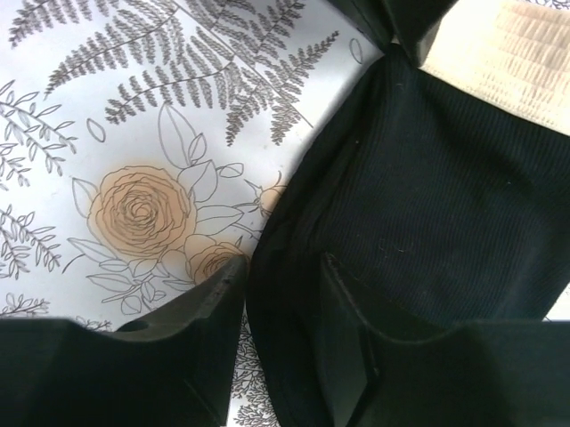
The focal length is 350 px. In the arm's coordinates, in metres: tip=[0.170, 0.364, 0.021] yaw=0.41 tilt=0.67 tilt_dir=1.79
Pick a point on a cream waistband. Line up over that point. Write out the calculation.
Cream waistband: pixel (501, 51)
Spot straight below the gripper: (282, 262)
Offset right in the picture: about 0.082 m
Offset up in the picture: about 0.083 m
Picture right, in the arm's axes = (cos(yaw), sin(yaw)) = (cos(0.41), sin(0.41)) = (0.917, 0.399)
Picture up, in the arm's axes = (-sin(yaw), cos(yaw)) = (-0.399, 0.917)
Move = offset right * picture right + offset up * picture up = 0.082 * (0.917, 0.399) + 0.083 * (-0.399, 0.917) = (0.042, 0.109) m
New position = tip + move = (0.170, 0.364) + (0.042, 0.109) = (0.212, 0.473) m
Distance to move = sqrt(0.042^2 + 0.109^2) = 0.117 m
Lined up before the move (within 0.02 m)? 0.117 >= 0.02, so no
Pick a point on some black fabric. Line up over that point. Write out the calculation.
Black fabric: pixel (434, 191)
Spot straight below the gripper: (282, 262)
Offset right in the picture: about 0.065 m
Offset up in the picture: about 0.029 m
Picture right, in the arm's axes = (cos(yaw), sin(yaw)) = (cos(0.41), sin(0.41)) = (0.917, 0.399)
Picture up, in the arm's axes = (-sin(yaw), cos(yaw)) = (-0.399, 0.917)
Move = offset right * picture right + offset up * picture up = 0.065 * (0.917, 0.399) + 0.029 * (-0.399, 0.917) = (0.048, 0.053) m
New position = tip + move = (0.170, 0.364) + (0.048, 0.053) = (0.218, 0.417) m
Distance to move = sqrt(0.048^2 + 0.053^2) = 0.072 m
Lined up before the move (within 0.02 m)? 0.072 >= 0.02, so no
